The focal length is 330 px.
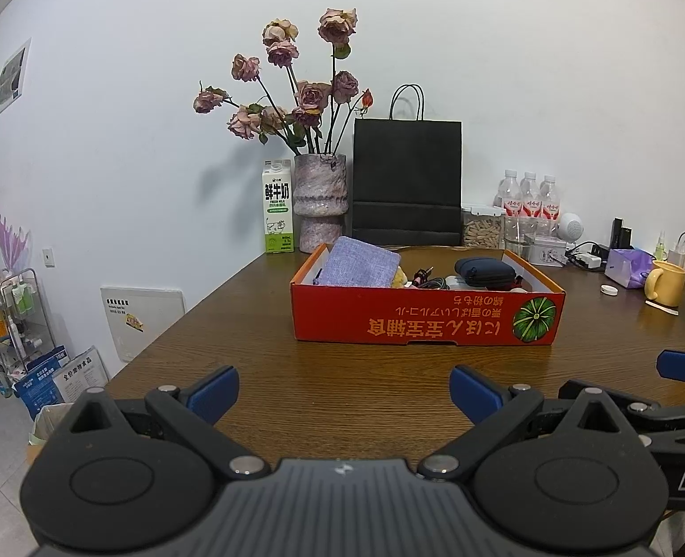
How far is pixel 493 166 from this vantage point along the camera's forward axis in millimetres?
793

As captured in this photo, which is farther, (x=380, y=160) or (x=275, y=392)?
(x=380, y=160)

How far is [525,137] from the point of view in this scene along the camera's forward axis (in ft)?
2.467

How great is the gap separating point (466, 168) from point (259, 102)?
594mm

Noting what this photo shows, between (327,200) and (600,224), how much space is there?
0.824 m

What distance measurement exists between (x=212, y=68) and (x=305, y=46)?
290mm

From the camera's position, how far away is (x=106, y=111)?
0.860 m

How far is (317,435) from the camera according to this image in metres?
0.243

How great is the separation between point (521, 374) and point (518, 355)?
4.0 cm

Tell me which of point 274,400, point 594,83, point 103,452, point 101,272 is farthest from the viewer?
point 101,272

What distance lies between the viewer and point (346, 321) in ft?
1.210

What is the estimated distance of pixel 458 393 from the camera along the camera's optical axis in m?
0.126

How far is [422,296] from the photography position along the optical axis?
1.145ft

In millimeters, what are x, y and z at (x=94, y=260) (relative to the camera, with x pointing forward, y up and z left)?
(1045, 79, 978)

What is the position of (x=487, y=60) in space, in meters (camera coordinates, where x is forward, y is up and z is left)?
(0.701, 0.597, -0.394)

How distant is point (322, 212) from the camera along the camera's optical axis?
0.766 m

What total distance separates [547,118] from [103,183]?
146.1cm

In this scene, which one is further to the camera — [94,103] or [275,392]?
[94,103]

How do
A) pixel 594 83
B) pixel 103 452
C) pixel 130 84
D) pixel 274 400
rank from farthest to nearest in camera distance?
1. pixel 130 84
2. pixel 594 83
3. pixel 274 400
4. pixel 103 452

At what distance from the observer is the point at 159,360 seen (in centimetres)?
34.2

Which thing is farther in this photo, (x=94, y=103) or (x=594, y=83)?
(x=94, y=103)

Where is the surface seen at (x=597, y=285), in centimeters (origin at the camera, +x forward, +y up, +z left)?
(56.3, -1.3, -54.9)

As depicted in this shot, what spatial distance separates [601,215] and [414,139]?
2.101 feet
